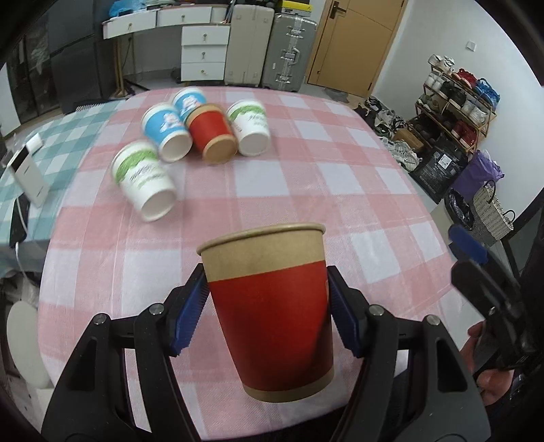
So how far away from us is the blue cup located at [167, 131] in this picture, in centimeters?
roughly 29.0 cm
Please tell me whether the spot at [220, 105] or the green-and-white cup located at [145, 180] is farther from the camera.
the spot at [220, 105]
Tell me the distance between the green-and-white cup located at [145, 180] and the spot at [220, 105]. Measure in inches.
roughly 13.6 in
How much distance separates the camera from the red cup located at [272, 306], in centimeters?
roughly 8.2 cm
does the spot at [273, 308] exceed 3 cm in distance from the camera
yes
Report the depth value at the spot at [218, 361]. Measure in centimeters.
roughly 17.7 cm
